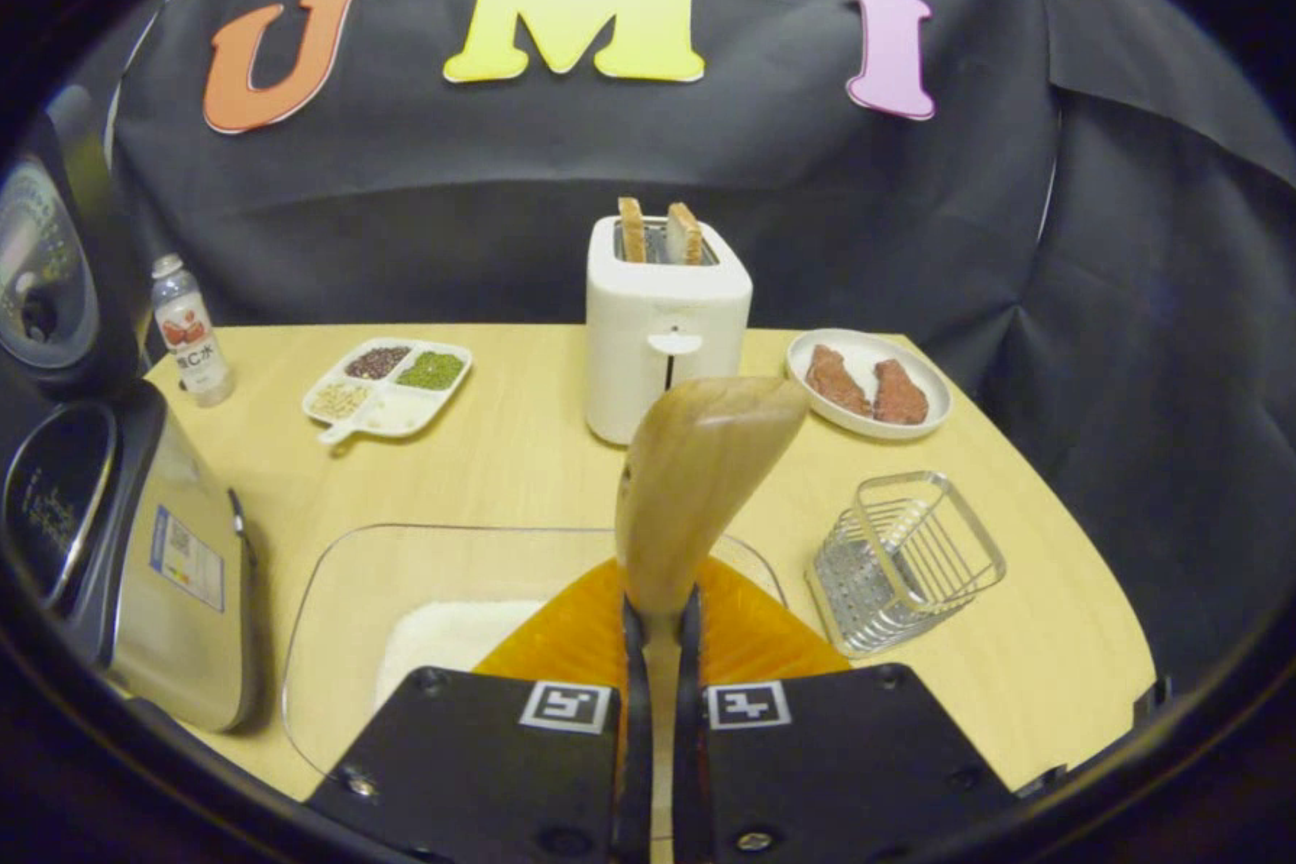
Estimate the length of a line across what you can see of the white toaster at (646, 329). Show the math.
True size ≈ 11.7 cm
Edge pixels: (587, 329), (745, 329)
Size in pixels = 745 - 587 = 158 px
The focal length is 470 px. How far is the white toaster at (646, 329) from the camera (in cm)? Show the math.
Distance from the camera = focal length · true size / size in pixels = 470 · 11.7 / 158 = 34.8 cm
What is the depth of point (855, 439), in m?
0.429
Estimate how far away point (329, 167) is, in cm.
48.9
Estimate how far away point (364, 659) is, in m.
0.197
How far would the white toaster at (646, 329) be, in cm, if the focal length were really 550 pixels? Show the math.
Distance from the camera = focal length · true size / size in pixels = 550 · 11.7 / 158 = 40.7 cm
